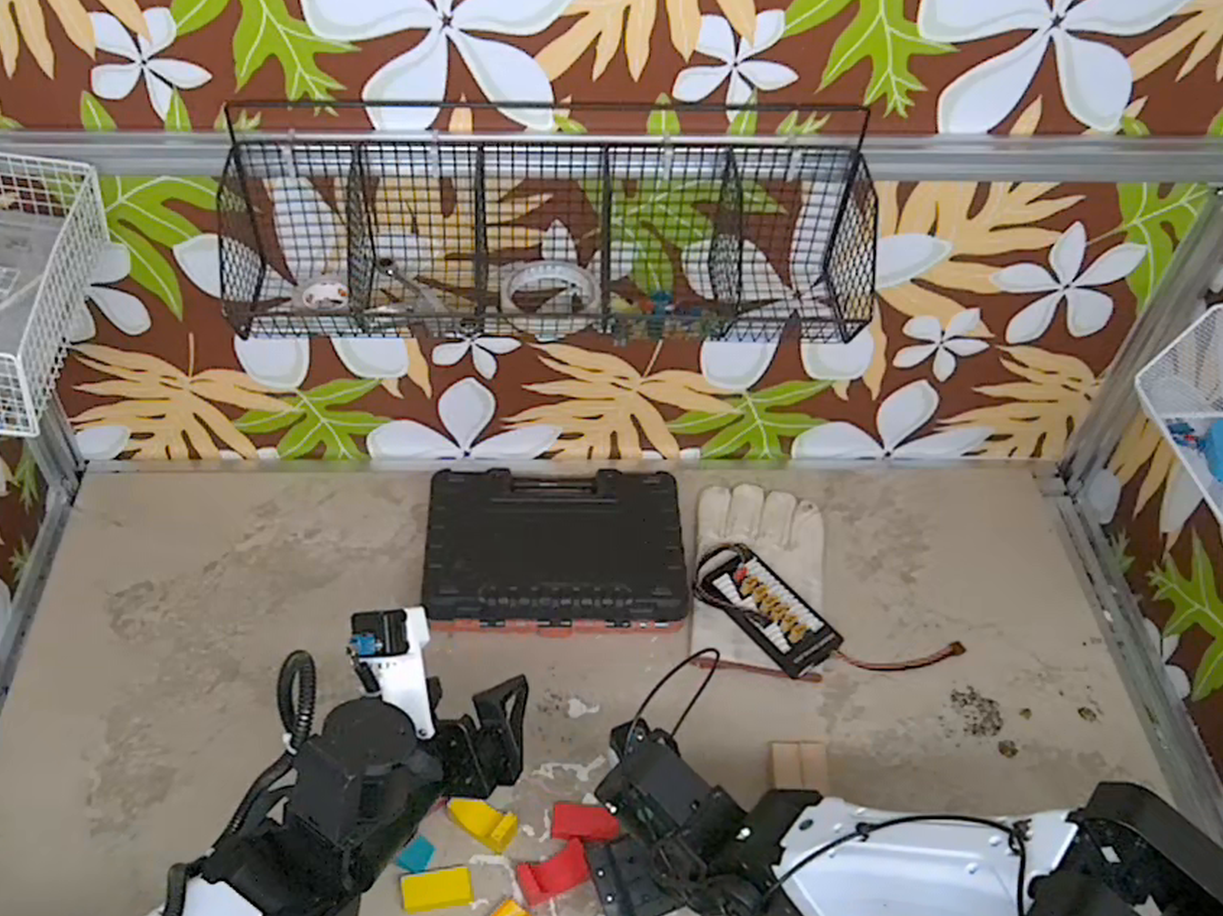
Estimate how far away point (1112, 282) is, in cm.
108.1
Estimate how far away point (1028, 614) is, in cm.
110.9
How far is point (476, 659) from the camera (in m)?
1.055
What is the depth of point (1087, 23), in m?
0.870
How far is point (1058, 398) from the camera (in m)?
1.195
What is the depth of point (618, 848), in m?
0.825
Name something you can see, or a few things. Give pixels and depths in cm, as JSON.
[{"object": "red black power cable", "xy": [956, 646], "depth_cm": 107.1}, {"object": "white work glove", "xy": [787, 535], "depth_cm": 114.9}, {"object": "black plastic tool case", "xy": [604, 548], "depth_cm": 109.7}, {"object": "black wire basket", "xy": [393, 221], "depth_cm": 99.2}, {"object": "white tape roll", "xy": [528, 283], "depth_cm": 100.3}, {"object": "yellow rectangular wood block", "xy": [451, 887], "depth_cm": 90.8}]
